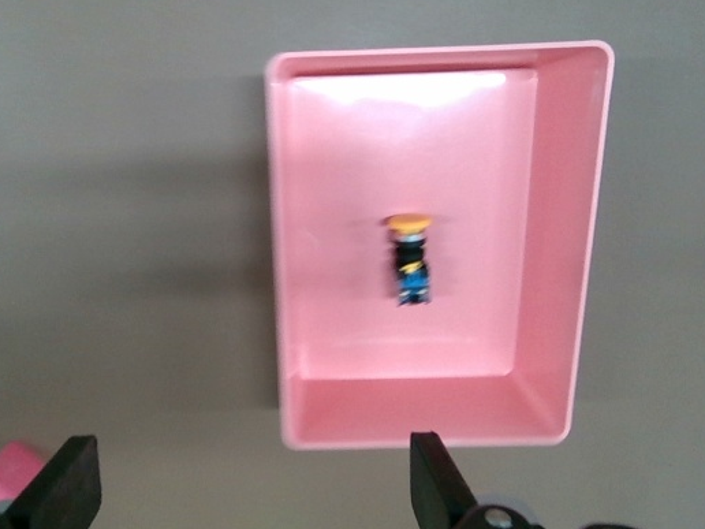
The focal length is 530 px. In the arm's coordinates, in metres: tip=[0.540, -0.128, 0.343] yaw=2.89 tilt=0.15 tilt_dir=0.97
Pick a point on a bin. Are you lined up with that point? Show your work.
Bin: at (280, 260)
Spot straight below the gripper: (293, 218)
Error right in the picture: about -0.008 m
Error up in the picture: about -0.018 m
Picture right, in the arm's axes = (cos(yaw), sin(yaw)) = (cos(2.89), sin(2.89)) = (-0.969, 0.249)
Picture up, in the arm's axes = (-sin(yaw), cos(yaw)) = (-0.249, -0.969)
Move = error right * picture right + error up * picture up = -0.008 * (-0.969, 0.249) + (-0.018) * (-0.249, -0.969) = (0.012, 0.015) m
Target = tip + move = (0.540, -0.128) + (0.012, 0.015) = (0.552, -0.113) m
Length of the move = sqrt(0.012^2 + 0.015^2) = 0.019 m
Lined up (within 0.02 m)? 0.019 < 0.02, so yes
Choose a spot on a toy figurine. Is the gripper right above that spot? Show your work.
Toy figurine: at (409, 257)
Spot straight below the gripper: (293, 218)
Error right in the picture: about 0.105 m
Error up in the picture: about -0.031 m
Picture right, in the arm's axes = (cos(yaw), sin(yaw)) = (cos(2.89), sin(2.89)) = (-0.969, 0.249)
Picture up, in the arm's axes = (-sin(yaw), cos(yaw)) = (-0.249, -0.969)
Move = error right * picture right + error up * picture up = 0.105 * (-0.969, 0.249) + (-0.031) * (-0.249, -0.969) = (-0.094, 0.056) m
Target = tip + move = (0.540, -0.128) + (-0.094, 0.056) = (0.446, -0.072) m
Length of the move = sqrt((-0.094)^2 + 0.056^2) = 0.109 m
Lined up (within 0.02 m)? 0.109 >= 0.02, so no
